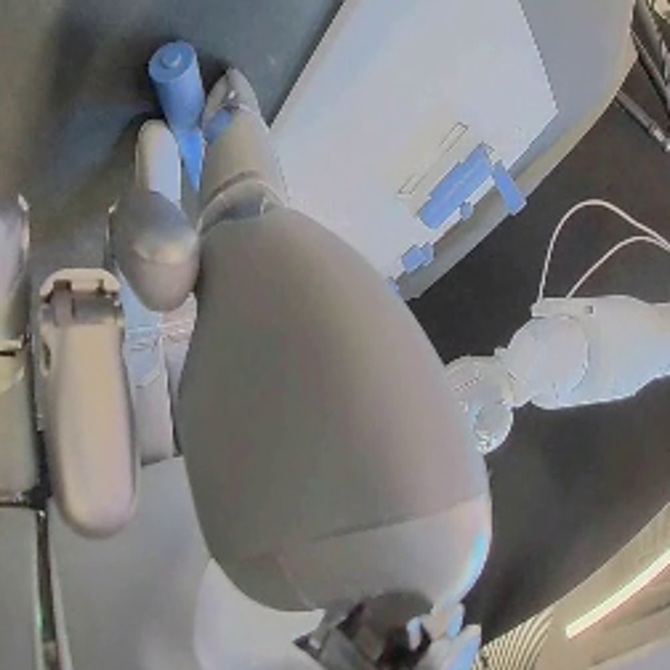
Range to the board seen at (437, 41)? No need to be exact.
It's roughly 14 centimetres from the lens.
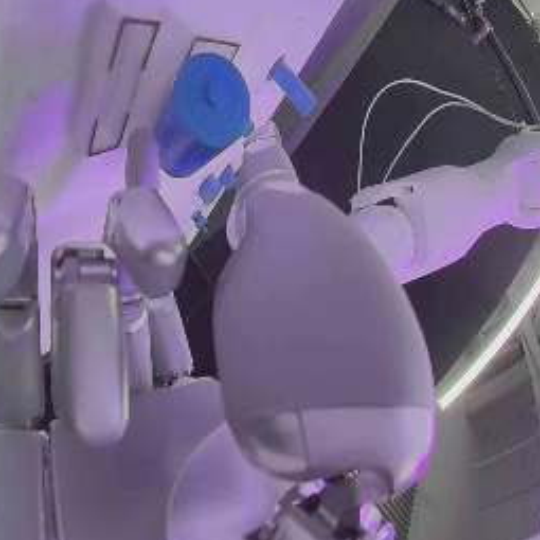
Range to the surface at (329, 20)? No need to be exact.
It's roughly 26 centimetres from the lens.
